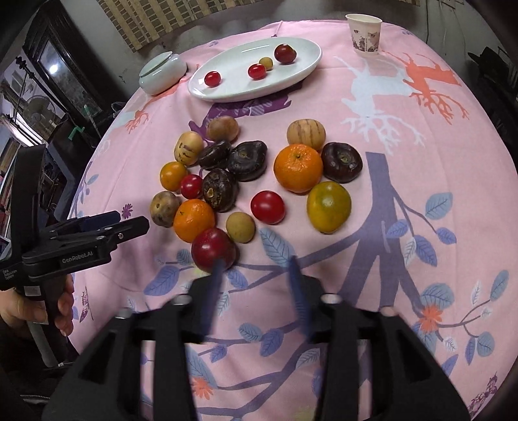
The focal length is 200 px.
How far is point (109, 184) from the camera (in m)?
0.316
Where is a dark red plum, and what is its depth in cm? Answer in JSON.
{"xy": [213, 249], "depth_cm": 16.4}
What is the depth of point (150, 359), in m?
0.162
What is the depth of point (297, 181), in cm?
17.2
